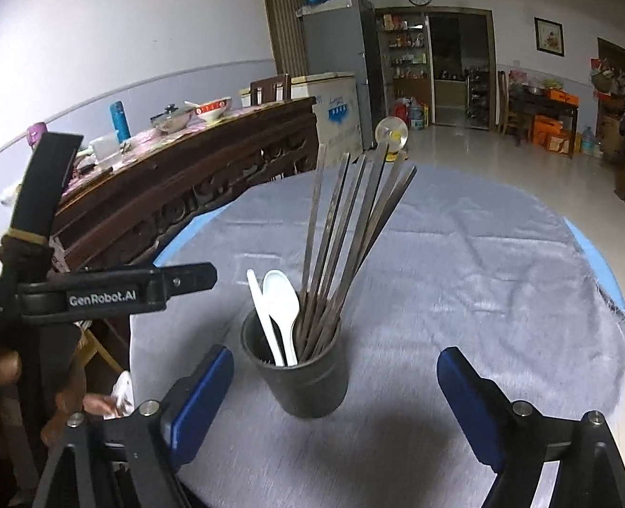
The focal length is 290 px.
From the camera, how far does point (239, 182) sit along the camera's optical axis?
2.574ft

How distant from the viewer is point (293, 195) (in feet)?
2.25

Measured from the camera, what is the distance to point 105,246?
1.520 feet

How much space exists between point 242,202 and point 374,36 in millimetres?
3057

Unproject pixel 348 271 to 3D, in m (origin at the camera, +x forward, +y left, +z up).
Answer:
(0.192, -0.024, -0.012)

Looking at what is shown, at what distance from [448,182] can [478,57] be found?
4.65 m

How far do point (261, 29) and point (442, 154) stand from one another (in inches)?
87.60

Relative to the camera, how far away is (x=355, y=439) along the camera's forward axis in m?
0.23

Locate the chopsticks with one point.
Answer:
(351, 237)

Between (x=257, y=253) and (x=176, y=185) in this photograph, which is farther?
(x=176, y=185)

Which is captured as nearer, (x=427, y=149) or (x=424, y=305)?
(x=424, y=305)

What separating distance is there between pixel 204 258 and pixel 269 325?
341 mm

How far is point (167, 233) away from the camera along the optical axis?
1.981 feet

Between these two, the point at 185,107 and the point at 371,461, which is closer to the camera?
the point at 371,461

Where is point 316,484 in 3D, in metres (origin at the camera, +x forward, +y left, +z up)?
(0.193, 0.000, -0.198)

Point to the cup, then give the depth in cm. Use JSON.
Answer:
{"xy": [308, 388], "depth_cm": 21.4}

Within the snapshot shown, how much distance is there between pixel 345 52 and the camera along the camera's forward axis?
2.43 metres

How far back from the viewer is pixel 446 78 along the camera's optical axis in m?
3.89

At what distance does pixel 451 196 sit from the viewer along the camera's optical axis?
58.1 centimetres
